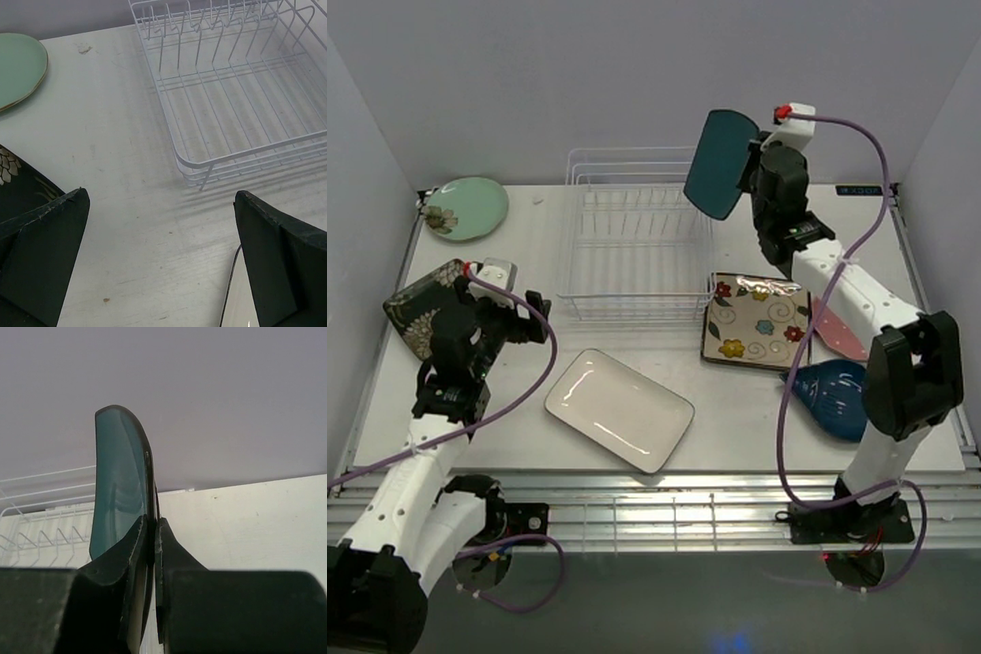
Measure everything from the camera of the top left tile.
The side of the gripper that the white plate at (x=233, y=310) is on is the right.
